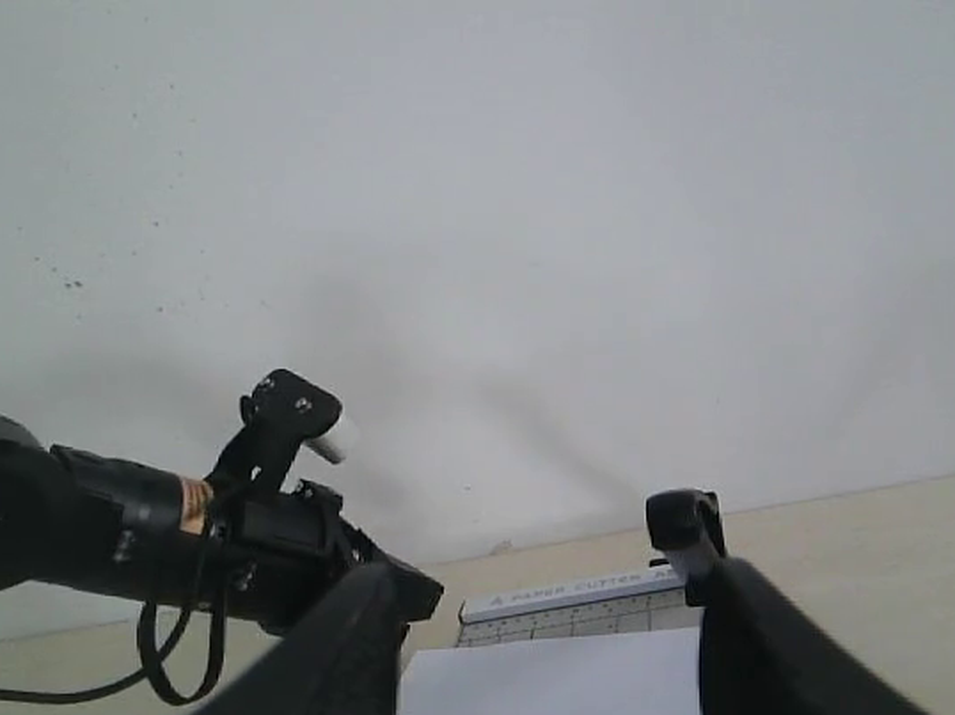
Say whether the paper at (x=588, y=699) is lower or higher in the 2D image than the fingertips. Lower.
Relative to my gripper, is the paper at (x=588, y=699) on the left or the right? Right.
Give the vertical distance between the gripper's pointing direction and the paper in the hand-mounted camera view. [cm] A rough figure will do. Down: 27 centimetres.
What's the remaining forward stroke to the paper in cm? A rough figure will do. 31 centimetres.
